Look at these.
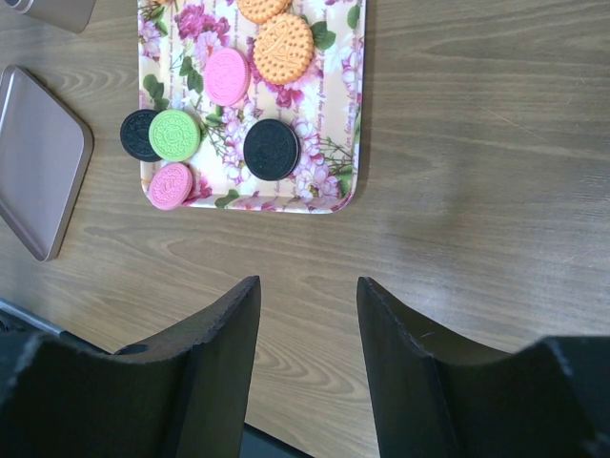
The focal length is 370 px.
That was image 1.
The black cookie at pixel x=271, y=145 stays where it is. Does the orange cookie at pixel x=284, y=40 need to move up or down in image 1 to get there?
Down.
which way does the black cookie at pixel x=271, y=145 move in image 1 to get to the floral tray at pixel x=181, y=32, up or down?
Up.
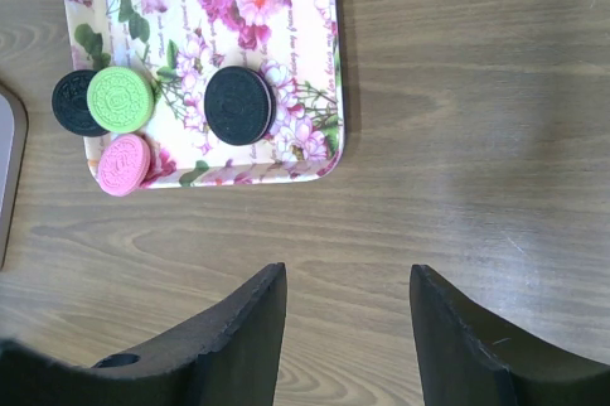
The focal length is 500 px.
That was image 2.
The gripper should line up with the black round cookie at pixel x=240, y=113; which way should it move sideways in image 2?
Left.
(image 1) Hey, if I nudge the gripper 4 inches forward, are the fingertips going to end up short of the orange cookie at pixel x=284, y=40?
Yes.
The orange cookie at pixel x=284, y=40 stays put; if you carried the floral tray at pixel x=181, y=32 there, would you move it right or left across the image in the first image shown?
Right.
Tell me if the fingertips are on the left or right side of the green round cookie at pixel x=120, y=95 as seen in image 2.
Right.
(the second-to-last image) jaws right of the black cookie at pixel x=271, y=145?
Yes.
